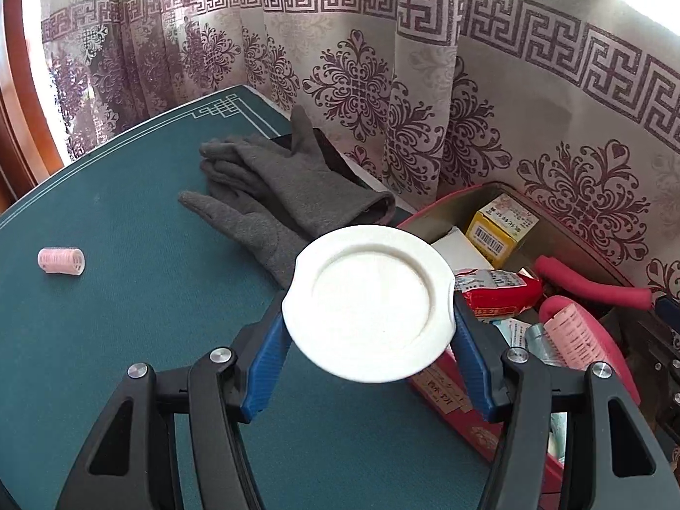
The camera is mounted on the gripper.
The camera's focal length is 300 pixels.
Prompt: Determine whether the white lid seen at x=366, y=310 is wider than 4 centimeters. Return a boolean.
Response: true

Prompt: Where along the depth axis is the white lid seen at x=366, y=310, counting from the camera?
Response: 0.104 meters

